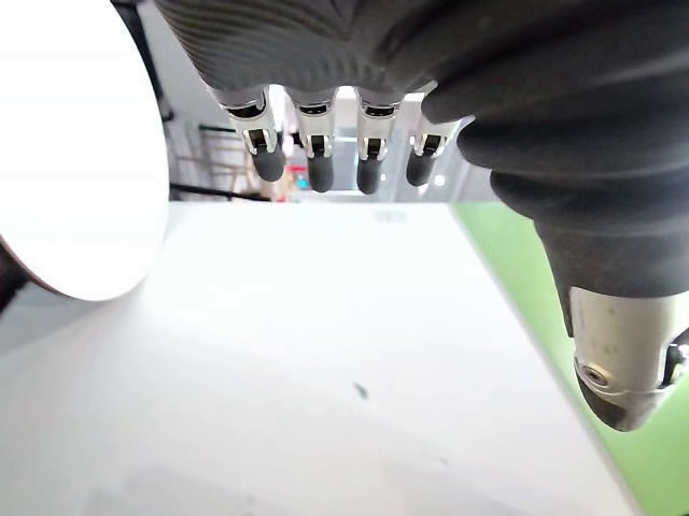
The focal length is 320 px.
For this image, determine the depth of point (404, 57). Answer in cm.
6.4 centimeters

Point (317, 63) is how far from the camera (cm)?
7.6 centimeters

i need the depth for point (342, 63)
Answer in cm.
7.5 centimeters

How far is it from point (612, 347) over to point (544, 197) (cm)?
5.4 centimeters

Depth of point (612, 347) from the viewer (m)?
0.092 meters

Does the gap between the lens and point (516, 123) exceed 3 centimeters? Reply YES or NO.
YES

